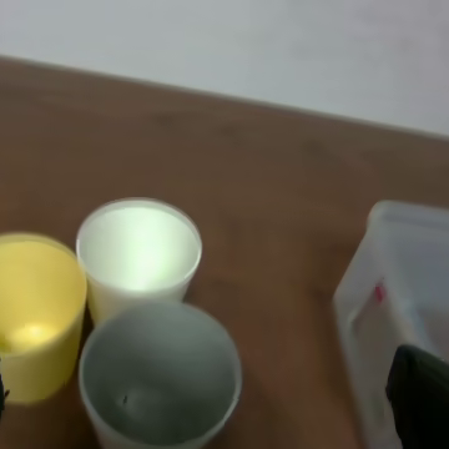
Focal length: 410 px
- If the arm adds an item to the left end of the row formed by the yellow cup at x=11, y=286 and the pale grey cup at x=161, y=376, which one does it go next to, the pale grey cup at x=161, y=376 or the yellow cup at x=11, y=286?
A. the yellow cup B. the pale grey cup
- A.
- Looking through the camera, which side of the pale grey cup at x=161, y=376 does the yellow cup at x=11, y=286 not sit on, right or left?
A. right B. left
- A.
